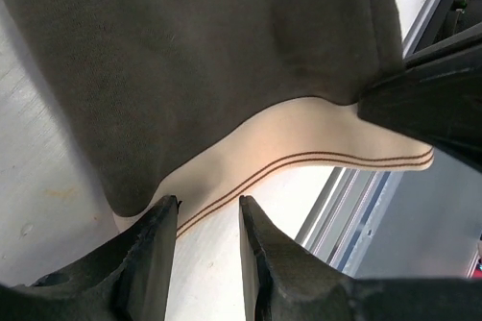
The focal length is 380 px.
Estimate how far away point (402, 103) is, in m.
0.12
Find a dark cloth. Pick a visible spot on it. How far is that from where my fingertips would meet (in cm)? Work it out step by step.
Where the fingertips would meet: at (208, 201), depth ≈ 14.8 cm
Dark cloth: at (170, 21), depth ≈ 13.0 cm
Ahead = object depth − fingertip depth = 13.0 − 14.8 = -1.8 cm
Right of the fingertips ≈ -1.2 cm
Down from the fingertips ≈ -6.5 cm
Total distance = √(ahead² + right² + down²) = √((-1.8)² + (-1.2)² + (-6.5)²) = 6.9 cm
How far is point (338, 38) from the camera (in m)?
0.13
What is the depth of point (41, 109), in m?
0.12
